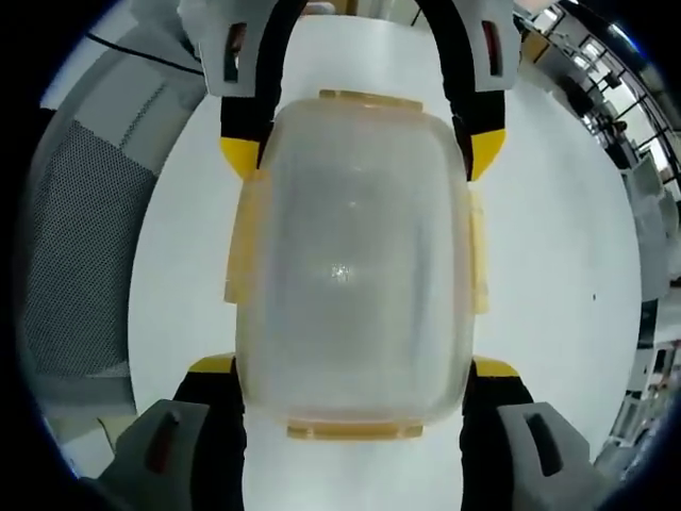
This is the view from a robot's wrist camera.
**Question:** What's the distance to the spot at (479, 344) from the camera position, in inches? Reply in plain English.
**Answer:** The spot at (479, 344) has a depth from the camera of 6.3 in.

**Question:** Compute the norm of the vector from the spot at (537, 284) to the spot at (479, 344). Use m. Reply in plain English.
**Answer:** Measured point to point, the spot at (537, 284) and the spot at (479, 344) are 0.099 m apart.

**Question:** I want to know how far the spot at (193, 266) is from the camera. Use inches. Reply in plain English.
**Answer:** The spot at (193, 266) has a depth from the camera of 6.0 in.

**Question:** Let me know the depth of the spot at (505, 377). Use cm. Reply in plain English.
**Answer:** In camera coordinates, the spot at (505, 377) has a depth of 6.7 cm.

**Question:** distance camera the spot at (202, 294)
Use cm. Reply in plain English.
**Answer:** Measured from the camera, the spot at (202, 294) is 15.0 cm away.

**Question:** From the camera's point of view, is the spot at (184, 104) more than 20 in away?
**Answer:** no

